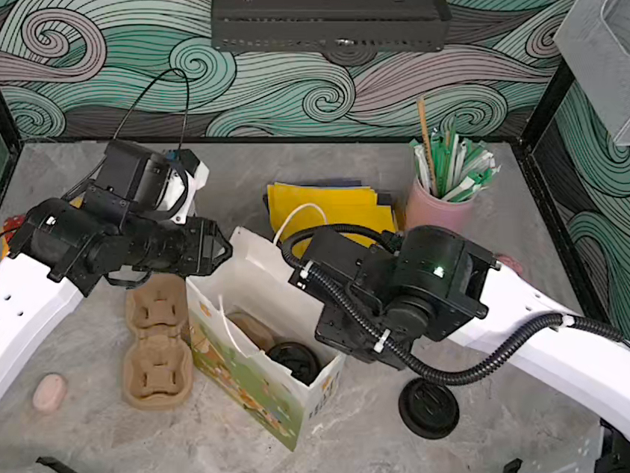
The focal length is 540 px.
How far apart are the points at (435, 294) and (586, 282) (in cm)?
83.2
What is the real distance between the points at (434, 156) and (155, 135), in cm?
61.5
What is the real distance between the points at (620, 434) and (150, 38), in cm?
95.5
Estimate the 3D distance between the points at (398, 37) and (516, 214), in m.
0.46
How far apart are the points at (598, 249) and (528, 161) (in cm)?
28.1
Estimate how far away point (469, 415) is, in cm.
84.8
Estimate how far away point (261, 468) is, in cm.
80.2
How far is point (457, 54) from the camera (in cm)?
110.1
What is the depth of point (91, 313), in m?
0.96
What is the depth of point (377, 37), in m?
0.93
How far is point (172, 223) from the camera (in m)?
0.62
